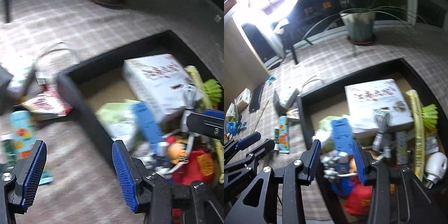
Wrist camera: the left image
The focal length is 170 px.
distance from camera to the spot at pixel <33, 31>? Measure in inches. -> Looks like 11.6 in.
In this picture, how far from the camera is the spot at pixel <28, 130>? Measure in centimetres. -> Close to 20.7 cm.
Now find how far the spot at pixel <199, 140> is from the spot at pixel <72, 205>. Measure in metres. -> Approximately 0.222 m.
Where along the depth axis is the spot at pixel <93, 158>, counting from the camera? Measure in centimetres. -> Maybe 23.3 cm.
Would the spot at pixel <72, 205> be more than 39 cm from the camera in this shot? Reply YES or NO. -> NO
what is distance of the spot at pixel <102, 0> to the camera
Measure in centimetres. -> 38.0 cm or so.
